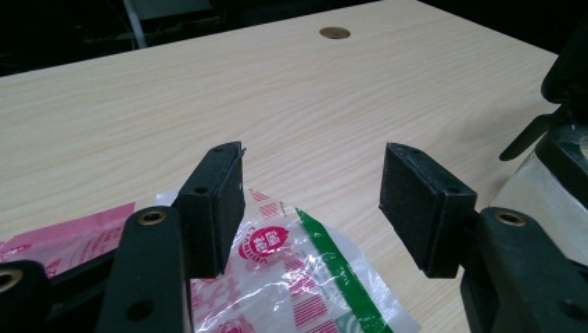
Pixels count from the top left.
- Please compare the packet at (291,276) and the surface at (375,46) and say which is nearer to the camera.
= packet at (291,276)
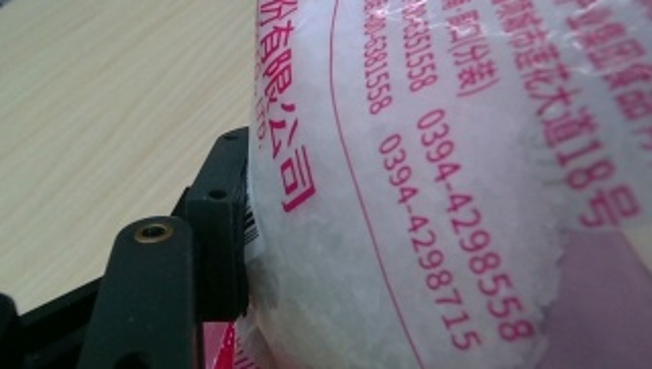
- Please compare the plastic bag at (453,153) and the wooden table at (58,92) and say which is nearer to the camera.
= plastic bag
